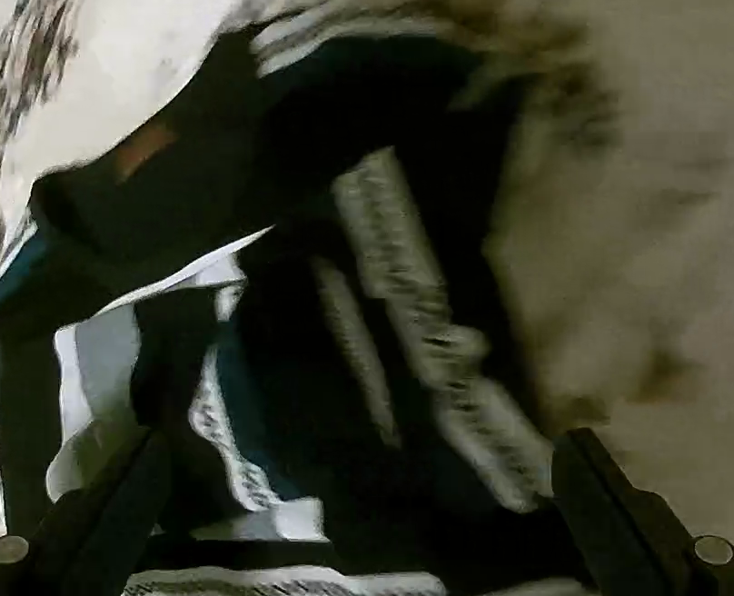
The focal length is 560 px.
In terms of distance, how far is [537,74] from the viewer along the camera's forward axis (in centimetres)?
17.4

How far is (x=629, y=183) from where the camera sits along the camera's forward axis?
16.1 centimetres

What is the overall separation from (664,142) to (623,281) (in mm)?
47

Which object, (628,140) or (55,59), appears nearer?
(628,140)

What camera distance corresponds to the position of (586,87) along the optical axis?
0.543 feet

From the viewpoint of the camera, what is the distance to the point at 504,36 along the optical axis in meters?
0.178

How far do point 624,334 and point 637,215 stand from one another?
38mm

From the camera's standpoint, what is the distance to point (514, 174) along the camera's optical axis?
181 mm

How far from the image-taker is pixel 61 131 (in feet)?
1.051

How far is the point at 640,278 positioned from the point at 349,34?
14.3 centimetres

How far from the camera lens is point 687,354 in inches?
6.07

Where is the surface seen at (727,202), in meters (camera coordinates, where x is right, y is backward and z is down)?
(0.111, -0.144, -0.029)

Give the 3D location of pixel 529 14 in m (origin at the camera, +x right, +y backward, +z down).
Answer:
(0.058, -0.173, -0.100)

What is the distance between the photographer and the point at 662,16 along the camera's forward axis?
14.9 cm

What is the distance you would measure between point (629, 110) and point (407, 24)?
0.090 meters

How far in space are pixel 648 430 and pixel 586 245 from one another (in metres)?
0.064

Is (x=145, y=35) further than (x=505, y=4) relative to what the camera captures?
Yes

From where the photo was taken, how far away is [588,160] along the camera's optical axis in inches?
6.62

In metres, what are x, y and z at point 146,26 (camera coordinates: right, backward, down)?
(-0.126, -0.274, -0.155)

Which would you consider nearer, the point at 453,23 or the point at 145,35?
the point at 453,23

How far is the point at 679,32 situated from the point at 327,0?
0.469 ft
